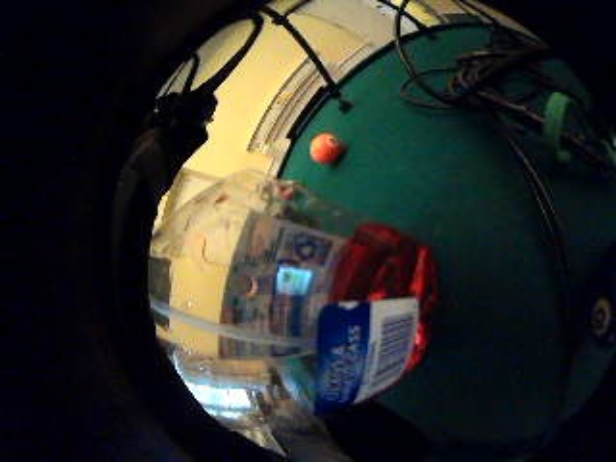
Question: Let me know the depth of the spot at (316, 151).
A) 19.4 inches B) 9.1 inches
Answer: B

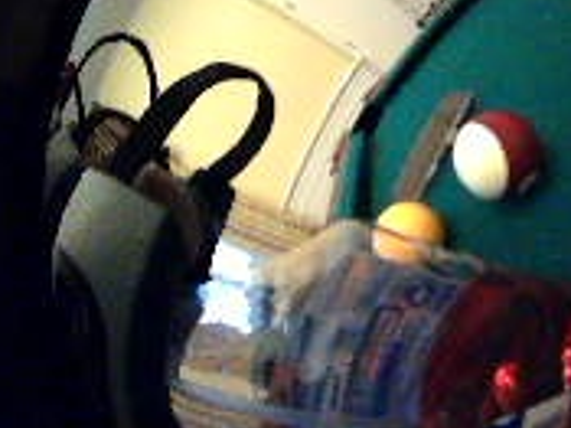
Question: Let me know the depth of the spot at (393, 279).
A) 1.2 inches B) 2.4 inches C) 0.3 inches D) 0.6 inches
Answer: B

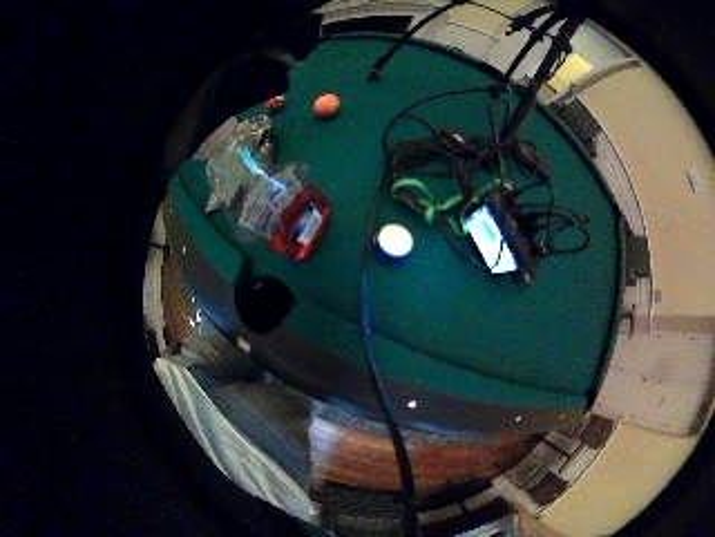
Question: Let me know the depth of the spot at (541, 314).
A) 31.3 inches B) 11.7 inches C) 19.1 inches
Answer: B

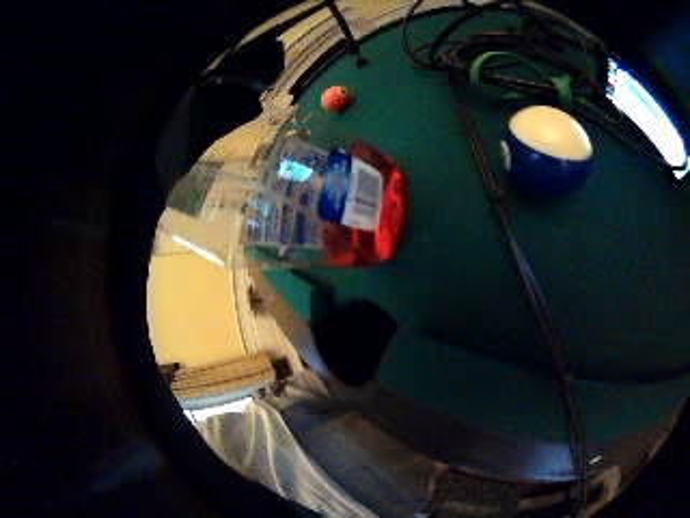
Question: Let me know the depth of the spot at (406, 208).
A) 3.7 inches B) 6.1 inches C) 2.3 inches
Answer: B

